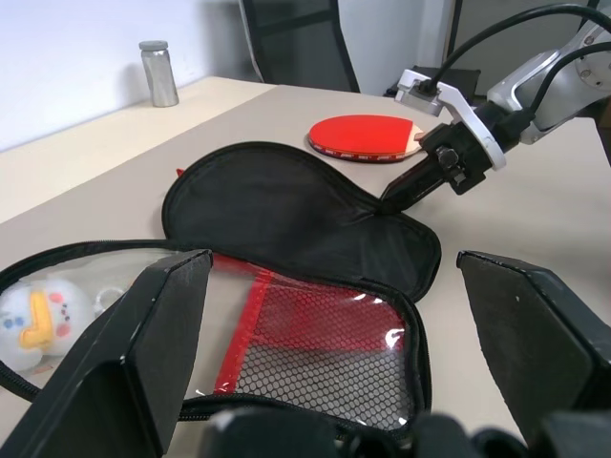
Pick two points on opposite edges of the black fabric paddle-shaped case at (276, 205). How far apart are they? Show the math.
Real size: about 26.5 cm
Endpoints: (179, 178), (439, 252)
Size in the image = sqrt((439 - 179)^2 + (252 - 178)^2) = 270 px
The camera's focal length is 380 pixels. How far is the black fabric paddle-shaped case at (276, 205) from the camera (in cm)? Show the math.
Depth = focal length * real size / size in the image = 380 * 26.5 / 270 = 37.3 cm
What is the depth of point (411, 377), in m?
0.22
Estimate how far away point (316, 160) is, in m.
0.42
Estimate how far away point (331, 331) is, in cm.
24.8
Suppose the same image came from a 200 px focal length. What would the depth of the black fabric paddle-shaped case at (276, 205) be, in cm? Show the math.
Depth = focal length * real size / size in the image = 200 * 26.5 / 270 = 19.6 cm
